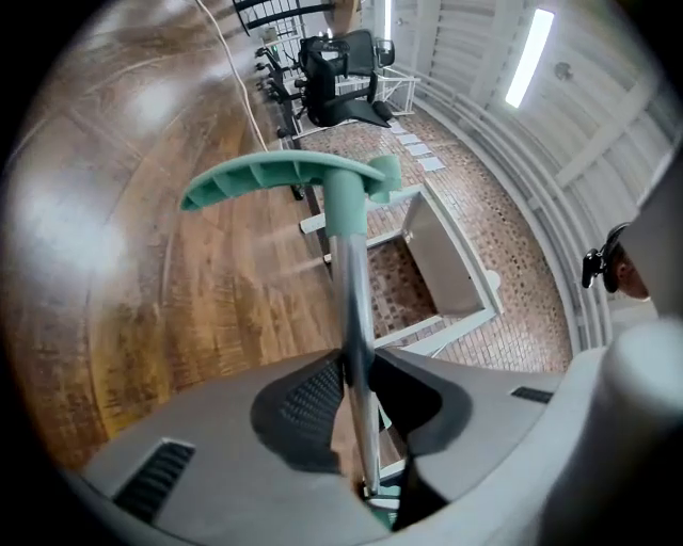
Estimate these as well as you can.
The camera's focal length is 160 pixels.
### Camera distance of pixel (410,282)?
Pixel (410,282) has a depth from the camera of 120.8 centimetres.

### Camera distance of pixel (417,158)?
Pixel (417,158) has a depth from the camera of 155.6 centimetres.

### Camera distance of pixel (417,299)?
Pixel (417,299) has a depth from the camera of 116.7 centimetres.

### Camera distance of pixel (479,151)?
Pixel (479,151) has a depth from the camera of 156.5 centimetres.

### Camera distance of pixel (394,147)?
Pixel (394,147) has a depth from the camera of 163.0 centimetres.

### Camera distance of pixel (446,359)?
Pixel (446,359) has a depth from the camera of 102.0 centimetres.

